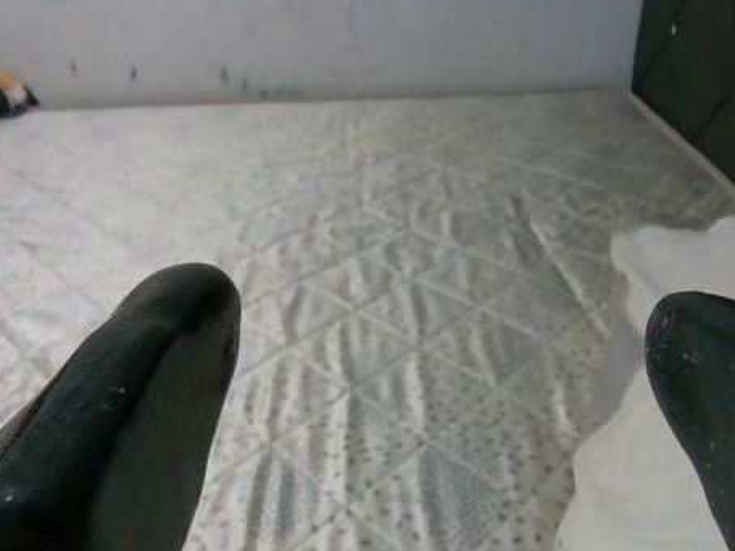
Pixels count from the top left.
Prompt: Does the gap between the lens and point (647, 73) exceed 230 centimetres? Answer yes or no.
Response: No

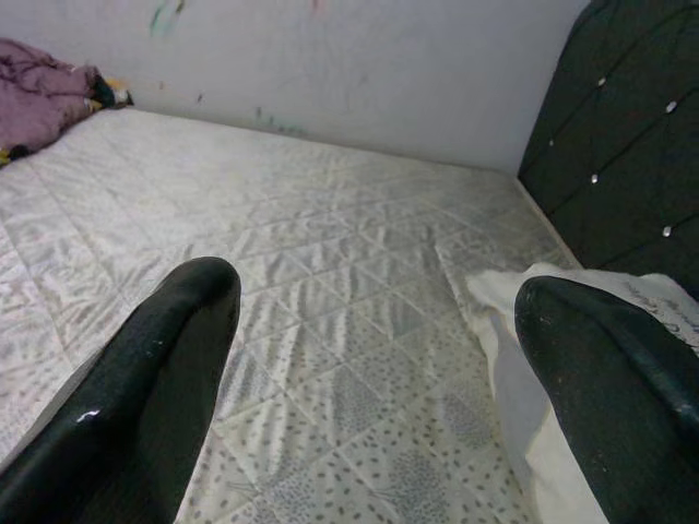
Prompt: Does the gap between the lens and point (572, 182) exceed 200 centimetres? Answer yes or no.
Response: No

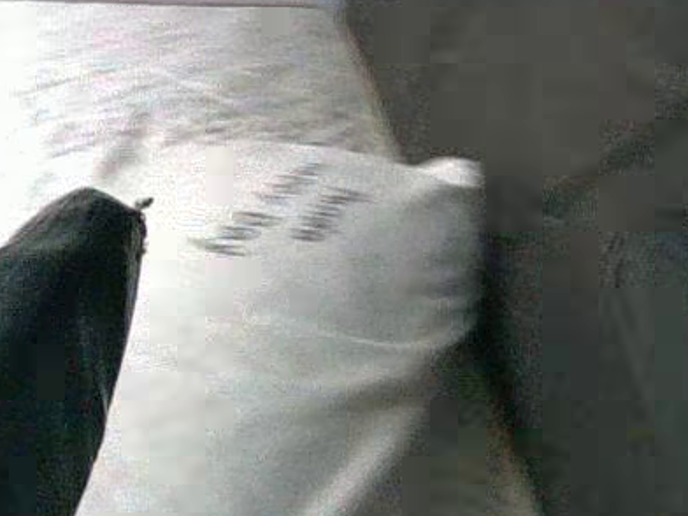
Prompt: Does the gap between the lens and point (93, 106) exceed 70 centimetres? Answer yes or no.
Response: Yes

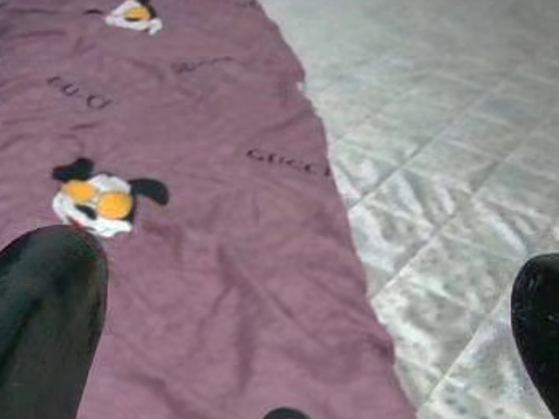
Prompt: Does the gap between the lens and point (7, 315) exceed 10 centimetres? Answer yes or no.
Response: No

